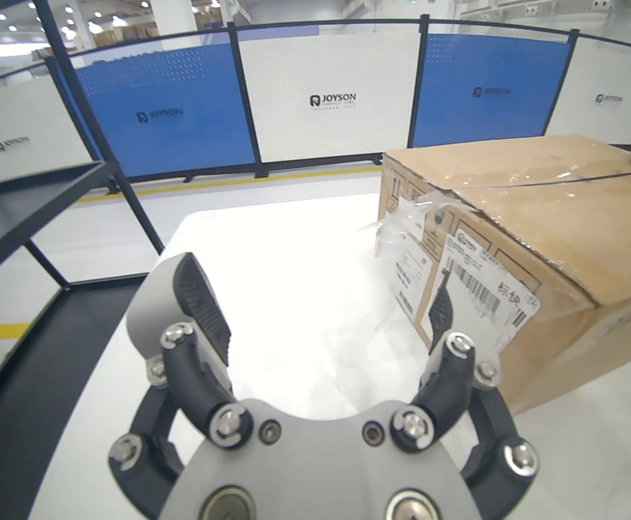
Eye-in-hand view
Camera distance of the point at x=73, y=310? roughly 68 centimetres
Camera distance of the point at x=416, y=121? roughly 225 centimetres
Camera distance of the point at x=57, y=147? roughly 211 centimetres
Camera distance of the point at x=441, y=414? roughly 6 centimetres
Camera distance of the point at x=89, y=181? roughly 47 centimetres
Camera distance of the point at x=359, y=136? roughly 233 centimetres
